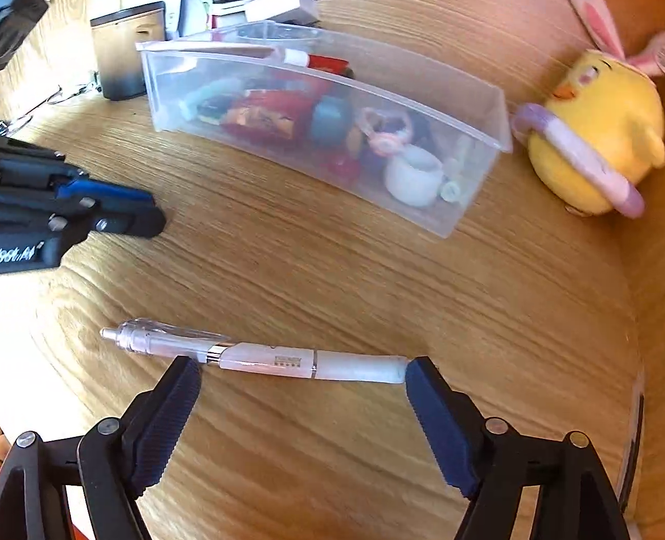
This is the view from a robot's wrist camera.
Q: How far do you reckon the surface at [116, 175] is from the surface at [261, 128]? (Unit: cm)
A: My estimate is 11.3 centimeters.
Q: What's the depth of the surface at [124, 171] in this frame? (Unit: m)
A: I'd estimate 0.188 meters.
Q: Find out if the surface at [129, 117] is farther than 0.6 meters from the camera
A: no
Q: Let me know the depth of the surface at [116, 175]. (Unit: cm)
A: That's 18.5 centimeters.
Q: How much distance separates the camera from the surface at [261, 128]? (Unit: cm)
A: I'd estimate 18.8 centimeters.
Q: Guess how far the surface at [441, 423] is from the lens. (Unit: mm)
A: 79 millimeters from the camera.
